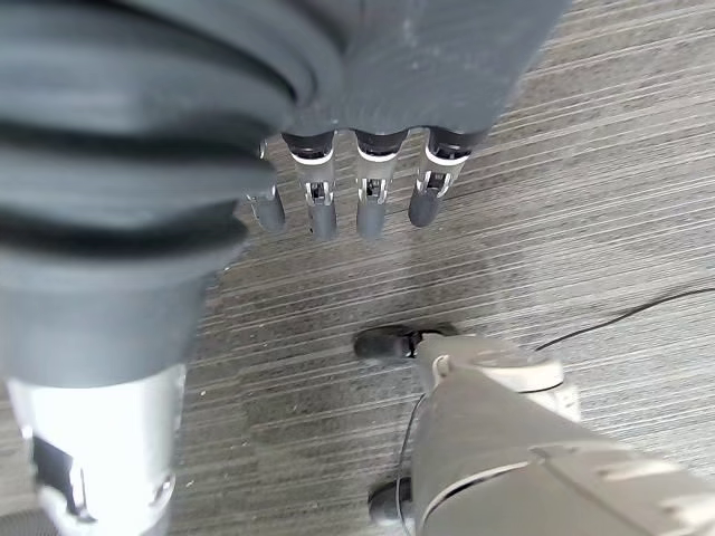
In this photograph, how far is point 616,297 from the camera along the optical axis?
61.4cm

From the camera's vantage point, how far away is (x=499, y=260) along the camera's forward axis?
62.3cm

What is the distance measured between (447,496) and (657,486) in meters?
0.09

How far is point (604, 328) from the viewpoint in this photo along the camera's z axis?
0.62 m

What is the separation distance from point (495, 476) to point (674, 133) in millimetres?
749

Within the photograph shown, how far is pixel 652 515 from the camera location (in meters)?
0.11

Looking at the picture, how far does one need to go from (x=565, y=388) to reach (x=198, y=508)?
0.66 metres

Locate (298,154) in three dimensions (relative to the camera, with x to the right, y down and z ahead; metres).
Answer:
(-0.015, -0.048, 0.130)

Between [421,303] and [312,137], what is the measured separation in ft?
1.80

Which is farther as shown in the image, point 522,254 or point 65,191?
point 522,254

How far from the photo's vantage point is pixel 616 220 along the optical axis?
0.61 meters

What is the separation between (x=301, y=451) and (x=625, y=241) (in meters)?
0.68

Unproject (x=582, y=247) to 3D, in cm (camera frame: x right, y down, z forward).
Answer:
(41.8, -6.5, 61.5)

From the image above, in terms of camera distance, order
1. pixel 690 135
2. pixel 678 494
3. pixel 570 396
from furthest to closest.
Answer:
pixel 690 135 → pixel 570 396 → pixel 678 494

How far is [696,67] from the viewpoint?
595 millimetres

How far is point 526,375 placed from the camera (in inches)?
13.01

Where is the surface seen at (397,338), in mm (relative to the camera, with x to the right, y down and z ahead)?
(94, 90, 589)

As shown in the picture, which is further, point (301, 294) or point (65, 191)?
point (301, 294)

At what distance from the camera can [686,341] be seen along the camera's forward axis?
61.0cm

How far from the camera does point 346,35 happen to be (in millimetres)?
64

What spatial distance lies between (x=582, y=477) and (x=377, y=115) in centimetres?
15.6

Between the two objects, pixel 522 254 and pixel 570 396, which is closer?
pixel 570 396

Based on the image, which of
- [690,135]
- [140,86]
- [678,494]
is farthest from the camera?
[690,135]
